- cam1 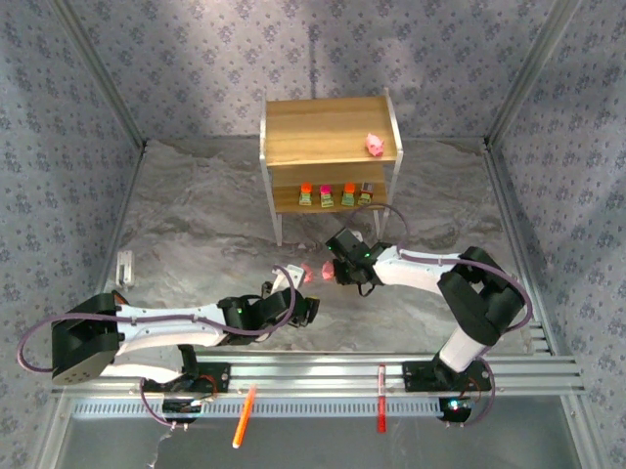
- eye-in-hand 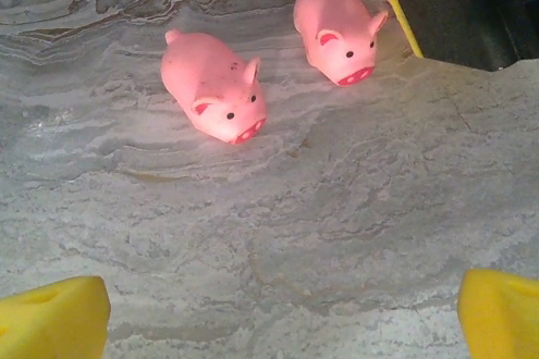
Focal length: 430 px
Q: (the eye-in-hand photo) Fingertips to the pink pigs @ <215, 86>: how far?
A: 8.7 cm
